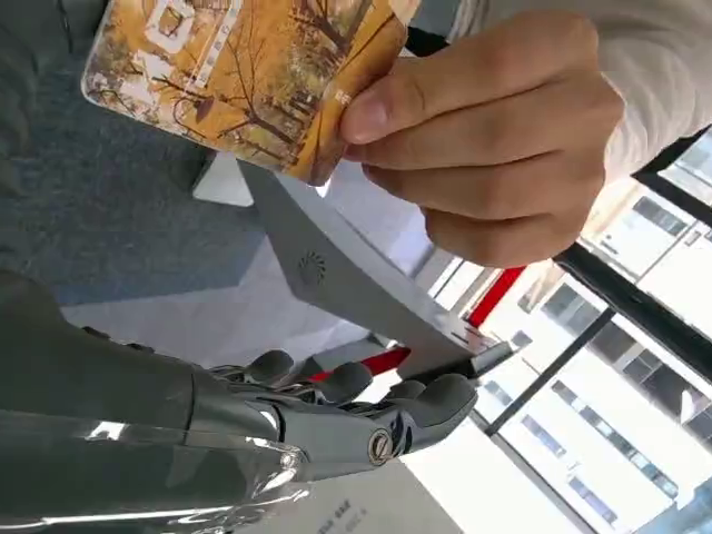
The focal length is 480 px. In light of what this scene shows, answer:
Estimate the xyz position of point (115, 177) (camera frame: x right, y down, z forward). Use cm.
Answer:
(-69.2, -25.7, 135.9)

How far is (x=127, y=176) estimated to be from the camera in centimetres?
139.0

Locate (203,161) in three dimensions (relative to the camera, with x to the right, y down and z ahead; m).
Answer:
(-0.500, -0.343, 1.556)

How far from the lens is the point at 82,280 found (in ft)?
5.05

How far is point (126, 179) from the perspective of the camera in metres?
1.39

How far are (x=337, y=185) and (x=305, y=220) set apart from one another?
0.95 m

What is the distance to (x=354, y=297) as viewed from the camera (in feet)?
4.25

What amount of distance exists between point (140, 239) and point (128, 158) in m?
0.34

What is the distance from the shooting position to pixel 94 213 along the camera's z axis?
1391mm

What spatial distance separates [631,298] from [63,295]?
10.294 ft

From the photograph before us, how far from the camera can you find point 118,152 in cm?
131.6

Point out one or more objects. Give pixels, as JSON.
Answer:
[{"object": "orange card", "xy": [239, 67]}]

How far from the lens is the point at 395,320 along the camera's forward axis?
1234 millimetres

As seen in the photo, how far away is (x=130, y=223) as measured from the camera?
1.51m

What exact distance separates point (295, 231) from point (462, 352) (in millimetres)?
582
